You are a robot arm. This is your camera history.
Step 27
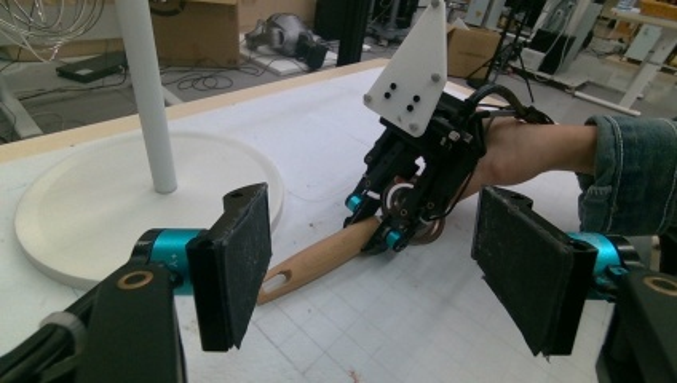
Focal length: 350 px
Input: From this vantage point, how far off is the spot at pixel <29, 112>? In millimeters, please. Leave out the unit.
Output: 1538
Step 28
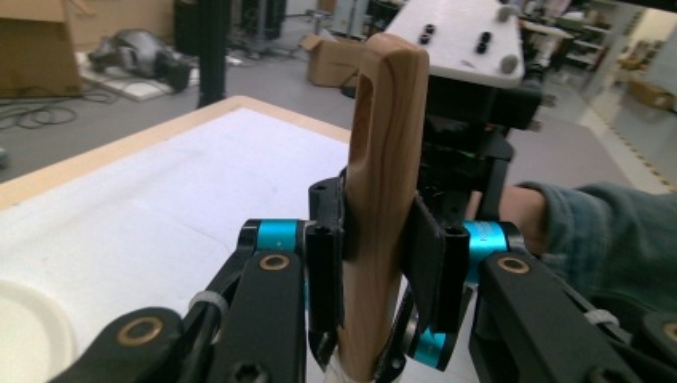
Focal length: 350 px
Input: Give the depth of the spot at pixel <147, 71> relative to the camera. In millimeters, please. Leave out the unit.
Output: 2235
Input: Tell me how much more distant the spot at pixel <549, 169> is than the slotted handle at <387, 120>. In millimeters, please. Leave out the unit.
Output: 2392
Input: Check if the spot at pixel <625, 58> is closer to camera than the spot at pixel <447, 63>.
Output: Nope
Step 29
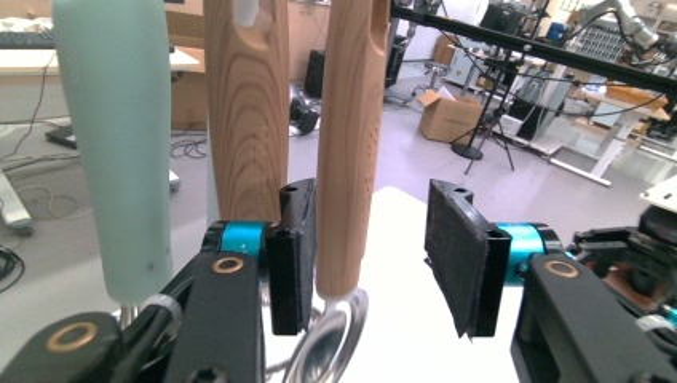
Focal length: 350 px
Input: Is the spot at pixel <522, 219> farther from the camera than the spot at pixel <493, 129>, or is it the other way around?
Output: spot at pixel <493, 129>
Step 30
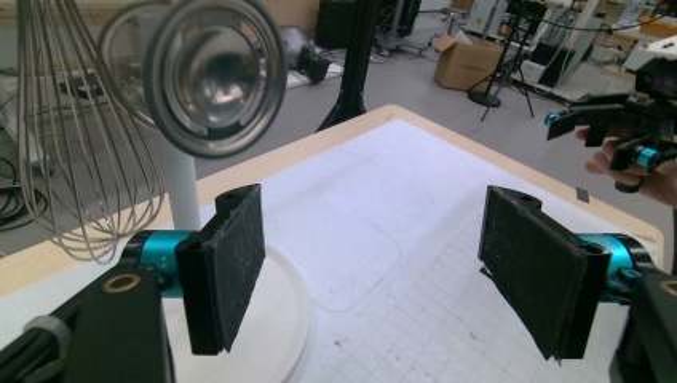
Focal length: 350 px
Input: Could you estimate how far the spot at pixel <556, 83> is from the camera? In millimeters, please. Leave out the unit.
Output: 3246
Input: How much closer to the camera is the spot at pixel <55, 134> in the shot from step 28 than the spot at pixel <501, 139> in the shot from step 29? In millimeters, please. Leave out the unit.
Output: 1801
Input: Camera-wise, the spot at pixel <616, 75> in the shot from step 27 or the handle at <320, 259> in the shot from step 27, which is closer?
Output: handle at <320, 259> in the shot from step 27
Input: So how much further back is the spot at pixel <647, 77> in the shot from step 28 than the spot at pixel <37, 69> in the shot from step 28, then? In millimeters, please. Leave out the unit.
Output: 2691
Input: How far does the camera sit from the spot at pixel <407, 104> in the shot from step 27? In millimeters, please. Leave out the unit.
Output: 222
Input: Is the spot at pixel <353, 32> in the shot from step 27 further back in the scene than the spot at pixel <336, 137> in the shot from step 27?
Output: Yep
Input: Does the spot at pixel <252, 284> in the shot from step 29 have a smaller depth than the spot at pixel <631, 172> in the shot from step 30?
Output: Yep
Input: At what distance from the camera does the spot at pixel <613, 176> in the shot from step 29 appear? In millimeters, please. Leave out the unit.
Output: 3281
